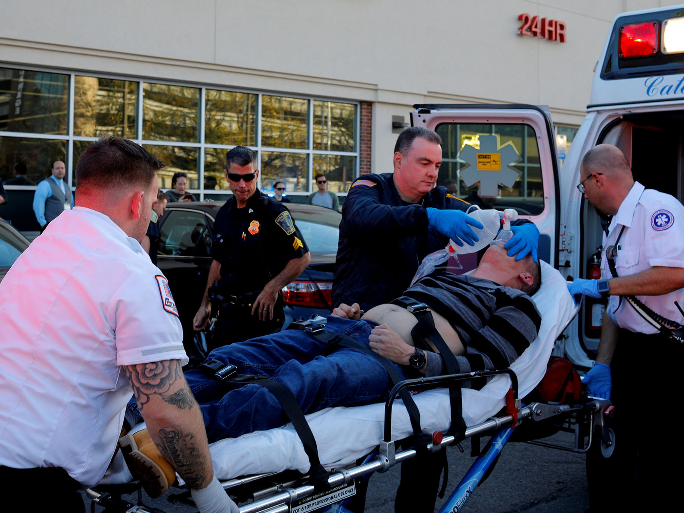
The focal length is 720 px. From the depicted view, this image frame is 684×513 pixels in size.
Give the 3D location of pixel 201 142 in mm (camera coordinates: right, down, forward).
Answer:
(-2649, -2164, 13576)

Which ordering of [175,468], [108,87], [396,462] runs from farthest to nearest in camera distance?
1. [108,87]
2. [396,462]
3. [175,468]

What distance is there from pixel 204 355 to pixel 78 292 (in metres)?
4.20

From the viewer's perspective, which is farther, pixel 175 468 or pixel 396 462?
pixel 396 462

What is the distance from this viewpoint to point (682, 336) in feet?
11.8

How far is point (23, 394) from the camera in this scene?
1.90 meters

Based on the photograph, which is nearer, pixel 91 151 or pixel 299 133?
pixel 91 151

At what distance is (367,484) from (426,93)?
13566 mm

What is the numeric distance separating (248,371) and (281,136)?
39.7ft

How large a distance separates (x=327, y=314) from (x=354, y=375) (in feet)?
8.60

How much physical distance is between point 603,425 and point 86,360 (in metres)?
2.56

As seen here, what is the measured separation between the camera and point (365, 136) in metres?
15.5

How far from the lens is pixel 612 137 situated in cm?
441

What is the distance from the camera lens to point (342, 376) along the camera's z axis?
9.21 ft

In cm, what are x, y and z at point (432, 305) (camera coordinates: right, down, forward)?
(43, 23, 345)

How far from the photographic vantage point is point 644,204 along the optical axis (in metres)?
3.66

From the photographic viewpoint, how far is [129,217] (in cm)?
214

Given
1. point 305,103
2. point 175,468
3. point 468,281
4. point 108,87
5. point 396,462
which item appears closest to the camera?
point 175,468

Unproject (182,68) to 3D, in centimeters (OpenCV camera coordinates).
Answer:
(-288, -339, 1291)

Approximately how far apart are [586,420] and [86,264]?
98.9 inches

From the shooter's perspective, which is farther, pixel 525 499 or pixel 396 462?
pixel 525 499

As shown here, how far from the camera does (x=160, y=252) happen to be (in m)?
7.20

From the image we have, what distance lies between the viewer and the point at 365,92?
15.2 m
